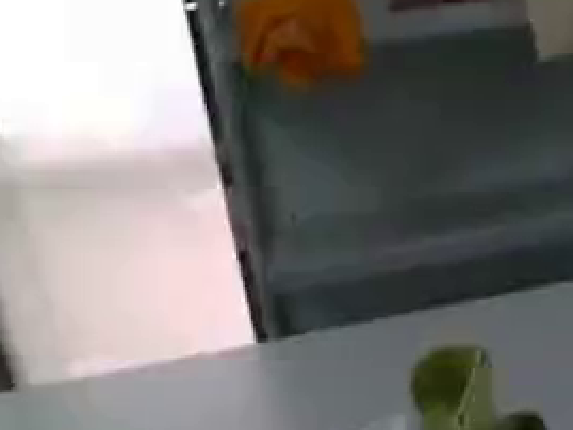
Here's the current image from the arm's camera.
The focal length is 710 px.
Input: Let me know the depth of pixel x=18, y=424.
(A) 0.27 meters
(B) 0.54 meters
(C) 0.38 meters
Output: (B)
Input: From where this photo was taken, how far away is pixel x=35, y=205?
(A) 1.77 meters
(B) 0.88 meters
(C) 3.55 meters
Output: (A)
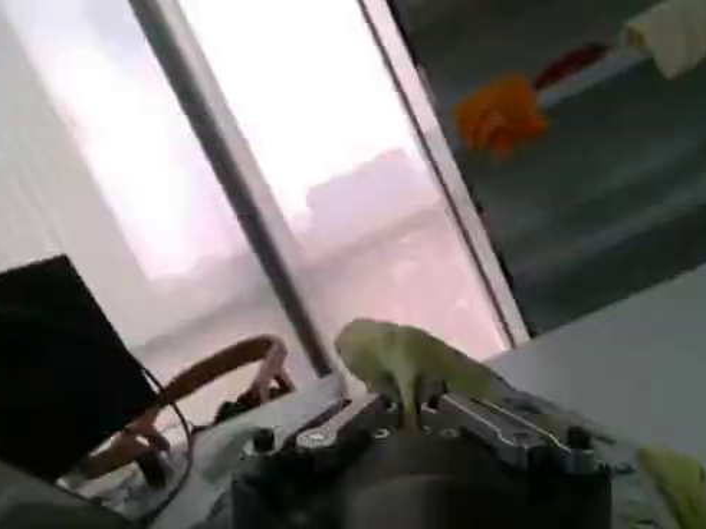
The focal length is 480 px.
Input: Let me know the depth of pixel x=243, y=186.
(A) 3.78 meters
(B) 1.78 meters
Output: (B)
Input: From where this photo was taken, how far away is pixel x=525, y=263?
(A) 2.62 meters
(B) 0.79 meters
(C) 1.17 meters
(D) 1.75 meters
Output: (C)
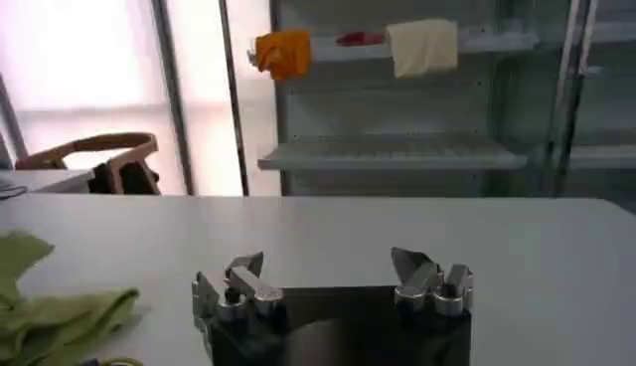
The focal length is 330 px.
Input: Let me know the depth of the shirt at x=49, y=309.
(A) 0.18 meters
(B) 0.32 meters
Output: (B)
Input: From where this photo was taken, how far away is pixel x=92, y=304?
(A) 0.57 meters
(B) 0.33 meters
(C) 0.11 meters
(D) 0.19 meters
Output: (B)
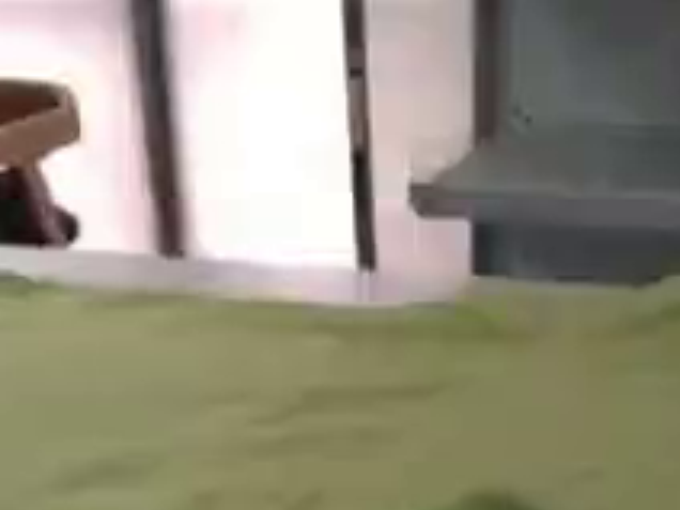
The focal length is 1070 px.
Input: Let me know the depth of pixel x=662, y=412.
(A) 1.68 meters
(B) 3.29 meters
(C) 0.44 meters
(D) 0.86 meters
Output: (C)
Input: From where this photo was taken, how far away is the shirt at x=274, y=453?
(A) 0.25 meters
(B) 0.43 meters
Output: (B)
